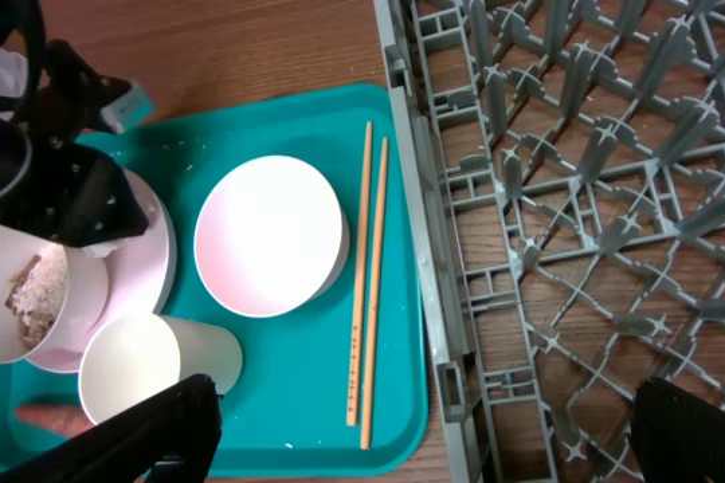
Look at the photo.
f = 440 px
The photo shows the bowl seen at (271,243), relative to the dish rack seen at (626,132), on the left.
The vertical direction in the picture that takes the small white cup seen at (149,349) to the bowl seen at (271,243) is up.
Gripper direction (vertical, image) to get closer to the dish rack seen at (626,132): up.
Horizontal direction the small white cup must be moved in the image to align with the gripper: right.
